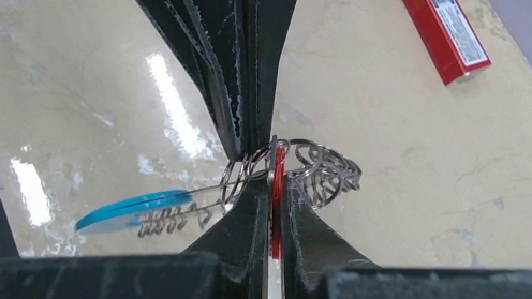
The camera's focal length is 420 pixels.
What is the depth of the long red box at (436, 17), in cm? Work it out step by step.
Physical size: about 6.2 cm
Opposite edges: (416, 27), (459, 6)
Size in pixels = sqrt((459 - 416)^2 + (27 - 6)^2) = 48 px
Distance = focal length * physical size / size in pixels = 420 * 6.2 / 48 = 54.2 cm
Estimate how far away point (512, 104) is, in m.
0.59
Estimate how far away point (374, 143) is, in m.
0.53
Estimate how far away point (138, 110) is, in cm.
47.5
